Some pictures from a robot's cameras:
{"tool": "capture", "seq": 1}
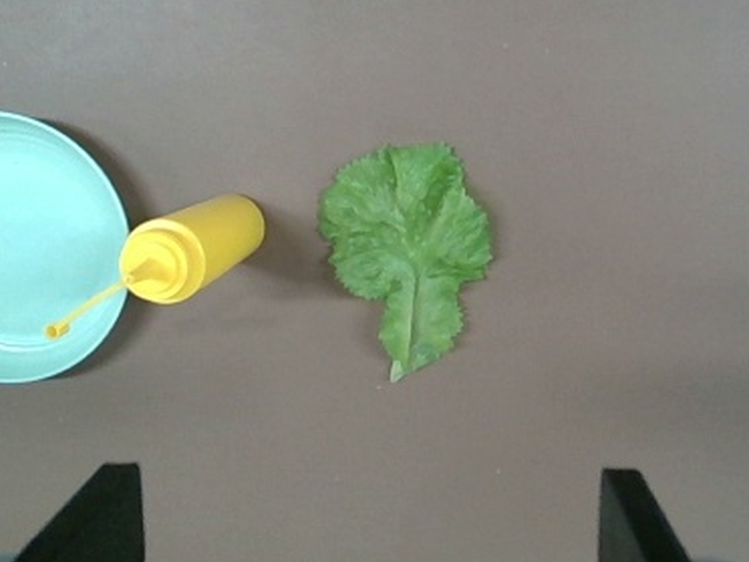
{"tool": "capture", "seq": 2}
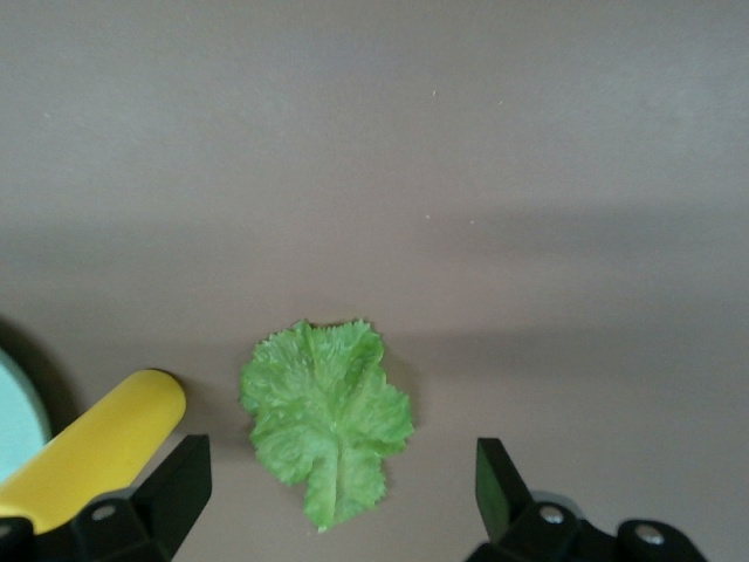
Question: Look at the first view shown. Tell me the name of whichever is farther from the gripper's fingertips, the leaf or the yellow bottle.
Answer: leaf

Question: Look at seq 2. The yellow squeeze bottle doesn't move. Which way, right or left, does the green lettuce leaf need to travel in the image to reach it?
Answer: left

